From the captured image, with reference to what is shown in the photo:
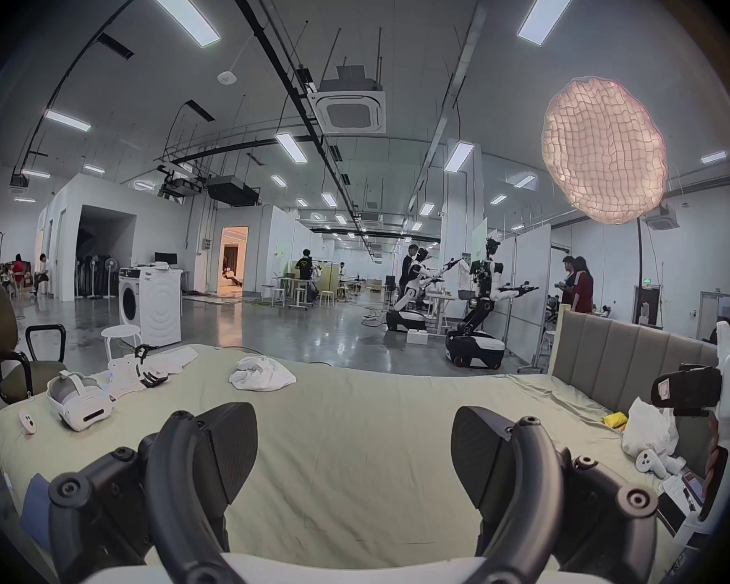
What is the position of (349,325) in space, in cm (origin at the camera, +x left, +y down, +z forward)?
(28.1, 61.8, 439.8)

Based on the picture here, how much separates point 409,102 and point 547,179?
16.178 feet

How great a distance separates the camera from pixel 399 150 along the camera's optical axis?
19.112 ft

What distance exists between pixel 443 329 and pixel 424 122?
15.090 ft

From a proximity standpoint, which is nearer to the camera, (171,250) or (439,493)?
(439,493)

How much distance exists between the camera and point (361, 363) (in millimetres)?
2489

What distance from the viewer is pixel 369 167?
21.530ft

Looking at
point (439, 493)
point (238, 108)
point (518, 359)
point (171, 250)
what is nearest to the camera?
point (439, 493)

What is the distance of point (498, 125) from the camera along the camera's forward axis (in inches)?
159.26

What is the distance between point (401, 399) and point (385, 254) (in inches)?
255.80

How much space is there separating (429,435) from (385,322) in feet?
13.77

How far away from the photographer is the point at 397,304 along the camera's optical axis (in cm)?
432.3

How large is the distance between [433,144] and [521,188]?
357.6 centimetres

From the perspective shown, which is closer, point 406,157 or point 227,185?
point 227,185

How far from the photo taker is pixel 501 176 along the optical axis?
5.78 metres

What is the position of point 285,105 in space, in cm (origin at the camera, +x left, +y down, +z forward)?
(151.6, -371.1, 360.0)

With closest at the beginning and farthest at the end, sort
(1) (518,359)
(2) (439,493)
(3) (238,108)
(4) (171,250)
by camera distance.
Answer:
(2) (439,493), (1) (518,359), (3) (238,108), (4) (171,250)

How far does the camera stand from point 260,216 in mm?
6516

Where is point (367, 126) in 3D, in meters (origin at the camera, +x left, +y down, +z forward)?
(-0.052, -2.553, 3.112)

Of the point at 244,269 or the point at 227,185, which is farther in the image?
the point at 244,269

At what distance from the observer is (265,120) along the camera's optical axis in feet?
13.30

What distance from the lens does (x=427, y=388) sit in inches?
33.95

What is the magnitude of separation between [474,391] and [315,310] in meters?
5.01
